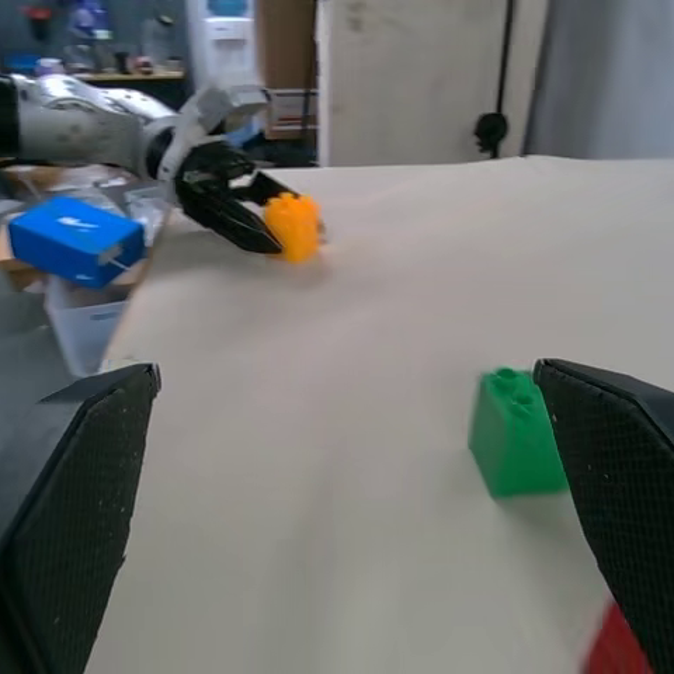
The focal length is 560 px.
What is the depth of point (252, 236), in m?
0.40
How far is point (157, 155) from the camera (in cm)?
42.9
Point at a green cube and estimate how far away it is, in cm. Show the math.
Pixel: (511, 438)
Endpoints: (492, 372), (526, 492)
Apparent size = √((526 - 492)² + (492 - 372)²) = 125 px
Actual size ≈ 4.8 cm
Depth = focal length · actual size / apparent size = 560 · 4.8 / 125 = 21.5 cm
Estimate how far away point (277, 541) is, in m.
0.20
